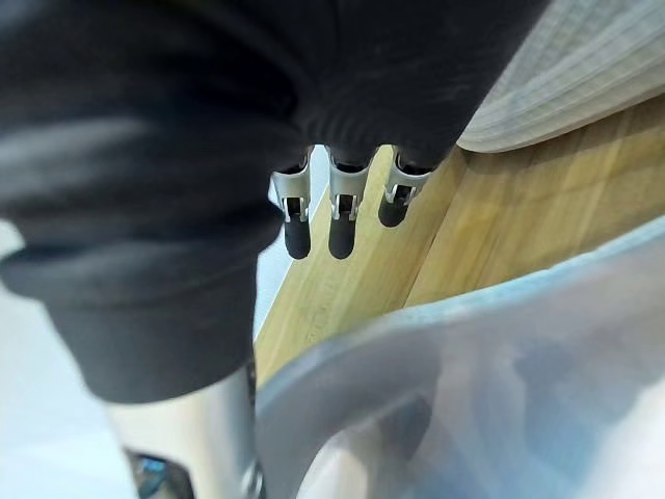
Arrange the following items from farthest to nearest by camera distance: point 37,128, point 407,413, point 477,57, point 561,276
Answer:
point 407,413 > point 561,276 > point 477,57 > point 37,128

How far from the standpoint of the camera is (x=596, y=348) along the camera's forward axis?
85 millimetres

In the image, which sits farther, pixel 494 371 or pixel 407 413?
pixel 407 413

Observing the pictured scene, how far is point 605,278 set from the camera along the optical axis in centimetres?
8.2

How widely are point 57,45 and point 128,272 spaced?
0.028 m

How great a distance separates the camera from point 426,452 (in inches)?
4.55

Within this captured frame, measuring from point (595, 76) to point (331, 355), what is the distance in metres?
0.129

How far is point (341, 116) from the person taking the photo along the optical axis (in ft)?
0.242

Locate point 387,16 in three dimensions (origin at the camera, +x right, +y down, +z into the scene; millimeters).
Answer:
(10, -41, 51)

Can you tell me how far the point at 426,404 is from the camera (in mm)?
121

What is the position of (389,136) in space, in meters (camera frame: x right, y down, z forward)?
(0.018, -0.034, 0.084)

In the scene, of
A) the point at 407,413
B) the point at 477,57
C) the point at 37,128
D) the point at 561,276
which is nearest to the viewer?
the point at 37,128

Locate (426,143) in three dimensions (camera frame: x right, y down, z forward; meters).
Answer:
(0.030, -0.034, 0.090)

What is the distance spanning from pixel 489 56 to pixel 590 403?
9.2 centimetres

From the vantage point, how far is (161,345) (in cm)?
5.1

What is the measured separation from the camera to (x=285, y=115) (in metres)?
0.056

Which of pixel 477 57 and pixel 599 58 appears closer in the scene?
pixel 477 57

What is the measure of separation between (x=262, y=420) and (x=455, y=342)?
0.238 ft

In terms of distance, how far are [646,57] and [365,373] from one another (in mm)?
135

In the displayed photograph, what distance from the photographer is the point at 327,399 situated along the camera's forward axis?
11.8 cm

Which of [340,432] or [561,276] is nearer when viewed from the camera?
[561,276]

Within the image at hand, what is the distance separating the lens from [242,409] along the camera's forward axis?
0.212 ft

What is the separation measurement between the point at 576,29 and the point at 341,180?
91 millimetres
